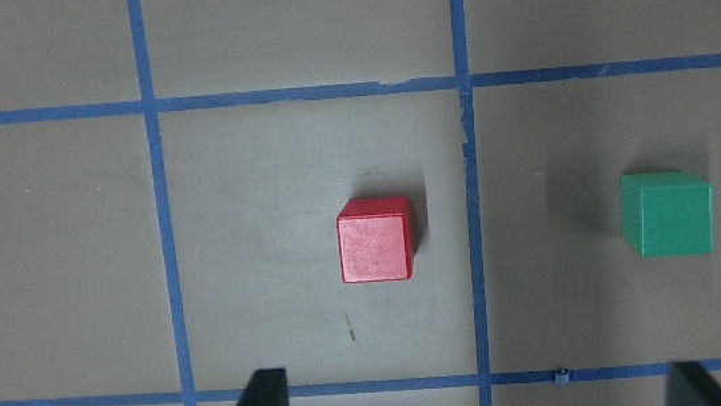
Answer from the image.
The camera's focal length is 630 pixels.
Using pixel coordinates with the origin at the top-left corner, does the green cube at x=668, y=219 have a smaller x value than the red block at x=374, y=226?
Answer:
no
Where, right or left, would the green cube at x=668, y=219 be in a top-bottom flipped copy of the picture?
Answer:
right
